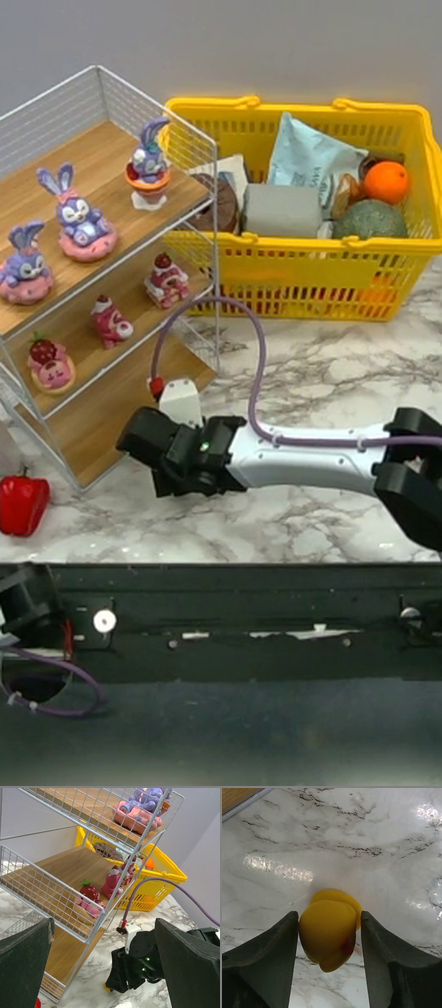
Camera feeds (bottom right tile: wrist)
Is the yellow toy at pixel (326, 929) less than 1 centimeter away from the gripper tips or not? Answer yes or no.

No

